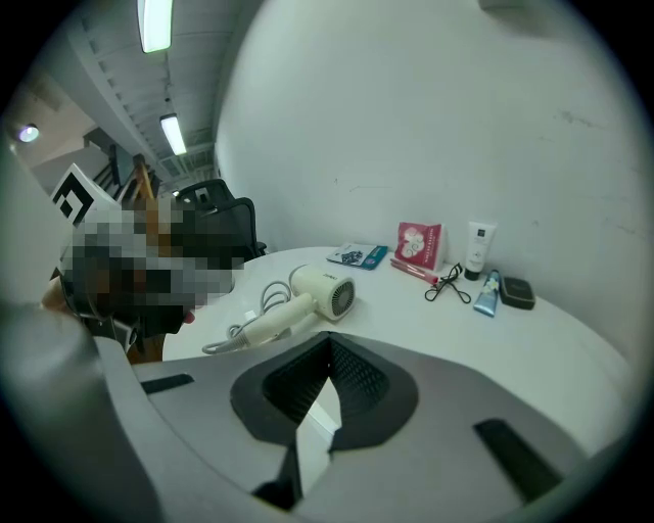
[INFO] the spot at pixel (388,134) → the spot at pixel (251,151) length (inches): 37.7
[INFO] camera range gap the spot at pixel (251,151) over the spot at pixel (399,210) (inches): 19.3
[INFO] the spot at pixel (261,292) camera range (inches): 14.5
[INFO] the spot at pixel (218,184) distance from lens (inches): 27.2
[INFO] the spot at pixel (311,241)/the spot at pixel (388,134) farther from lens: spot at pixel (311,241)
[INFO] sensor-to-spot at pixel (401,335) distance (inches): 7.8
[INFO] range the spot at pixel (401,335) to the spot at pixel (261,292) (inches): 12.8
